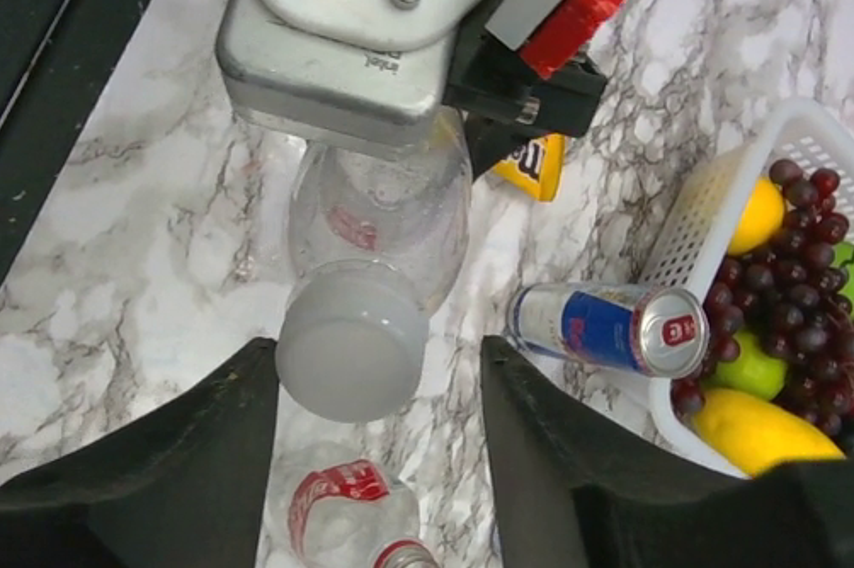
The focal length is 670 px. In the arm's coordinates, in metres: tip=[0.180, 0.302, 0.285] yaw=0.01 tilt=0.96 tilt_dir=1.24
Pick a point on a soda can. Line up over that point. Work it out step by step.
Soda can: pixel (637, 329)
Going straight down, the gripper lands at: (378, 353)
Offset right in the picture ≈ 0.212 m
Offset up in the picture ≈ -0.013 m (as if seen from straight overhead; perspective puts the point's pixel above the landing spot)
Picture right, in the arm's axes = (cos(yaw), sin(yaw)) = (cos(0.01), sin(0.01)) = (1.000, 0.010)
Picture up, in the arm's axes = (-sin(yaw), cos(yaw)) = (-0.010, 1.000)
Move = offset right · picture right + offset up · picture up = 0.212 · (1.000, 0.010) + (-0.013) · (-0.010, 1.000) = (0.212, -0.011) m
Goal = tip + move = (0.180, 0.302) + (0.212, -0.011) = (0.392, 0.291) m
Distance to move = √(0.212² + (-0.011)²) = 0.212 m
Lined up before the move (within 0.02 m)? 0.212 ≥ 0.02, so no
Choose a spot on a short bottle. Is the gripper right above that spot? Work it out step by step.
Short bottle: pixel (346, 516)
Going straight down, the gripper lands at: (378, 353)
Offset right in the picture ≈ 0.054 m (as if seen from straight overhead; perspective puts the point's pixel left of the landing spot)
Offset up in the picture ≈ -0.098 m
Picture right, in the arm's axes = (cos(yaw), sin(yaw)) = (cos(0.01), sin(0.01)) = (1.000, 0.010)
Picture up, in the arm's axes = (-sin(yaw), cos(yaw)) = (-0.010, 1.000)
Move = offset right · picture right + offset up · picture up = 0.054 · (1.000, 0.010) + (-0.098) · (-0.010, 1.000) = (0.055, -0.097) m
Goal = tip + move = (0.180, 0.302) + (0.055, -0.097) = (0.235, 0.205) m
Distance to move = √(0.055² + (-0.097)²) = 0.112 m
Lined up (within 0.02 m)? 0.112 ≥ 0.02, so no
